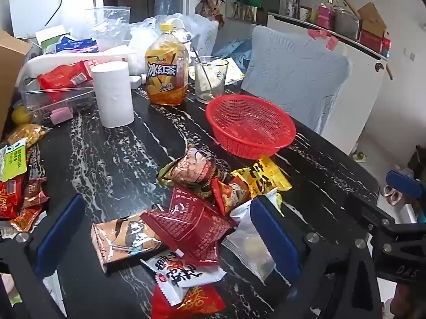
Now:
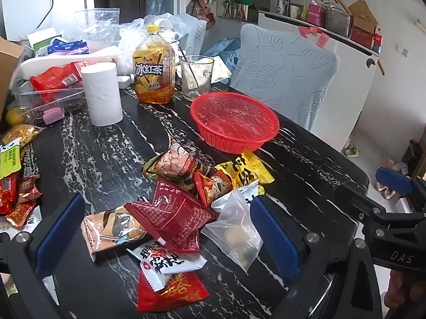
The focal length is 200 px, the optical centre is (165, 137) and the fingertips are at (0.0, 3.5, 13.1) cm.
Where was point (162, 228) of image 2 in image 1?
[181, 240]
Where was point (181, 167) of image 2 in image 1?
[199, 173]
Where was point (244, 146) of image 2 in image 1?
[261, 151]
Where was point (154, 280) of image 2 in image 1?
[171, 294]
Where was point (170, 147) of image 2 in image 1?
[187, 153]
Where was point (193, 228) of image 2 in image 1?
[213, 239]
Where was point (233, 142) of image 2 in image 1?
[250, 147]
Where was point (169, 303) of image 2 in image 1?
[185, 316]
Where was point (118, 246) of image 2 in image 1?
[132, 256]
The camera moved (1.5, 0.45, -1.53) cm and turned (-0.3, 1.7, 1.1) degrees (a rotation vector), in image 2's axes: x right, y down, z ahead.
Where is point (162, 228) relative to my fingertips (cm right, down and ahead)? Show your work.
Match in image 1: (181, 240)
Lens distortion: too large to triangulate
Estimated depth ≈ 19.3 cm
Right of the camera ≈ -0.3 cm
Down from the camera ≈ 9.5 cm
Offset = (right, down, depth) − fingertips = (-0.3, 9.5, 19.3) − (0.0, 3.5, 13.1) = (-0.3, 6.0, 6.2) cm
Between the fingers? no
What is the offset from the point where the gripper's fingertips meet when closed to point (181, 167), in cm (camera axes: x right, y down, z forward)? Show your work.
Match in image 1: (199, 173)
Lens distortion: small
With the camera's turn undone = (199, 173) rotated by (0.3, -1.7, -1.1) degrees = (194, 171)
Disparity in x = 194 − 181 = 13 px
Pixels from centre = 194 − 165 = 29 px
Depth = (focal length × move right − pixels from centre × move ahead) / disparity = (200 × 1.5 − 29 × (-1.53)) / 13 = (300 − (-44.37)) / 13 = 344.37 / 13 = 26.5 cm
Right of the camera = (x − centre x) × depth / focal length = (181 − 165) × 26.5 / 200 = 2.1 cm
Down from the camera = (y − centre y) × depth / focal length = (167 − 137) × 26.5 / 200 = 4.0 cm
Offset = (right, down, depth) − fingertips = (2.1, 4.0, 26.5) − (0.0, 3.5, 13.1) = (2.1, 0.5, 13.4) cm
Between the fingers? no
